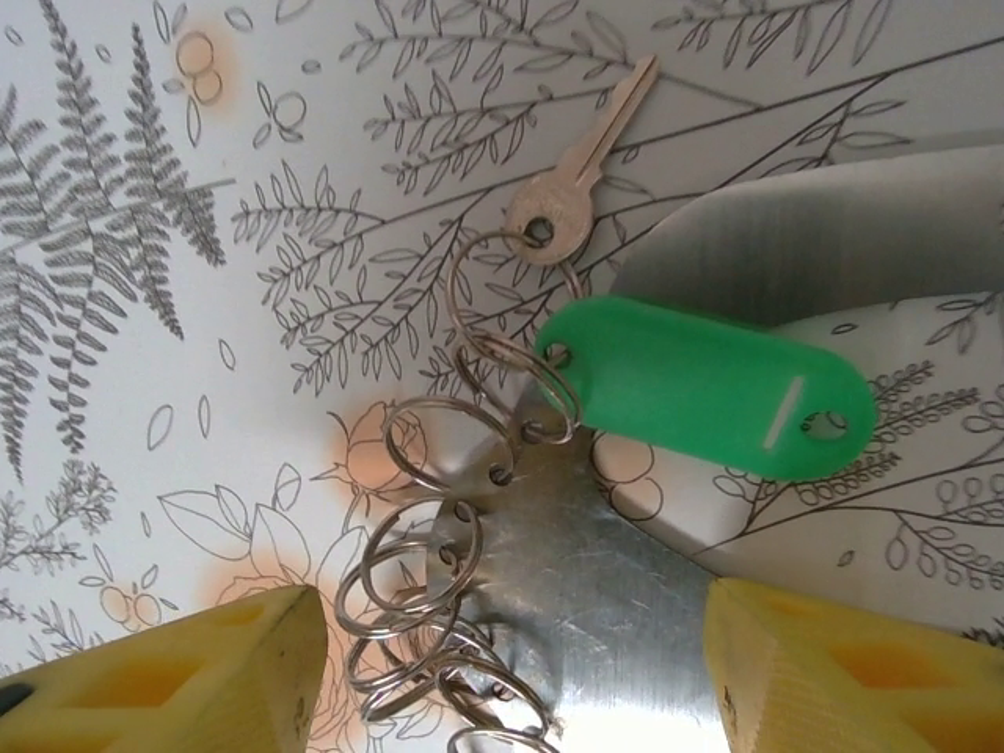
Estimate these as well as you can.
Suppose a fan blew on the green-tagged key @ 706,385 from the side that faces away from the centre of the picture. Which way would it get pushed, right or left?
left
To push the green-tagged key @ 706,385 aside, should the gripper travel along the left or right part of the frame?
right
